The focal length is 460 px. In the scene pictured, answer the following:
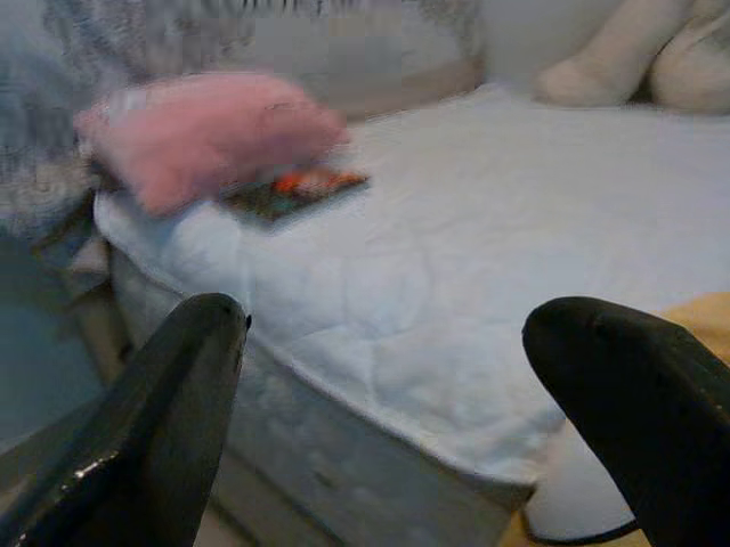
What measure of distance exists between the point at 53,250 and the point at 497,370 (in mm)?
699

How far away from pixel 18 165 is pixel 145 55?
0.28 m

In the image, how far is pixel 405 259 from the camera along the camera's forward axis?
54.2cm

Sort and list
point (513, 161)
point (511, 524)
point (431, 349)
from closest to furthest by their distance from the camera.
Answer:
point (511, 524) → point (431, 349) → point (513, 161)

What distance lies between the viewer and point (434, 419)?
0.37 meters

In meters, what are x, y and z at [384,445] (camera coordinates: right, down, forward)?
(0.019, 0.166, 0.435)

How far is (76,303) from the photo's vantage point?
2.752 feet

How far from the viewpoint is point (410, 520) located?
0.44m

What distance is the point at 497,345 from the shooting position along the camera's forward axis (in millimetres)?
410

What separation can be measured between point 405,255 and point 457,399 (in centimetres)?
21.1

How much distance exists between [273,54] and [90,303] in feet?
2.02

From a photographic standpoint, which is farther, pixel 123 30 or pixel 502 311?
pixel 123 30

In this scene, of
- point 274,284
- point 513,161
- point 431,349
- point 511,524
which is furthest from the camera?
point 513,161

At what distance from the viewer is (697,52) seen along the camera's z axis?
3.530 ft

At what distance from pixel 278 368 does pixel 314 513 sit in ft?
0.67

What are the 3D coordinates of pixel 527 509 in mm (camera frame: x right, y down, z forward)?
(113, 168, 321)

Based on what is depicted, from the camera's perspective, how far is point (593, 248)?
0.54m

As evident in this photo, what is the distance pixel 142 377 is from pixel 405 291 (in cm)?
42.8

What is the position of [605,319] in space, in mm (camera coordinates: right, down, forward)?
(42, 9, 80)

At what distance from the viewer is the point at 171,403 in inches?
2.51

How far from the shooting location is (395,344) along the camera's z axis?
433mm

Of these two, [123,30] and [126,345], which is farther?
[126,345]

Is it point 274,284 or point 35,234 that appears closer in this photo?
point 274,284
